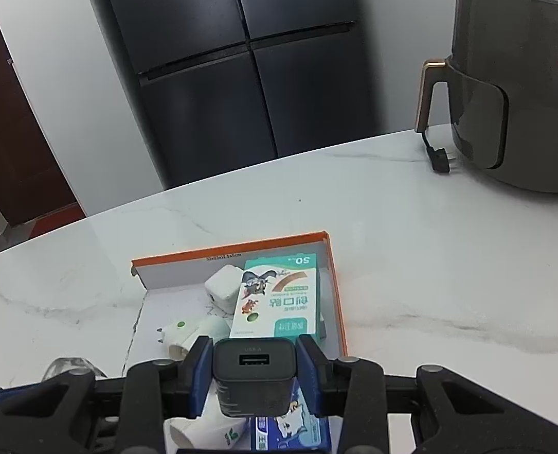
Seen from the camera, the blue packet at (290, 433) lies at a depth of 9.8 inches.
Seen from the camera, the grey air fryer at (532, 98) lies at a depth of 14.5 inches.
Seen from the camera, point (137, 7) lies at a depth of 41.6 inches.
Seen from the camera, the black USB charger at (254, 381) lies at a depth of 4.6 inches.
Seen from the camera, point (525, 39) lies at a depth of 13.6 inches.
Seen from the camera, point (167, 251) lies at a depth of 20.0 inches.
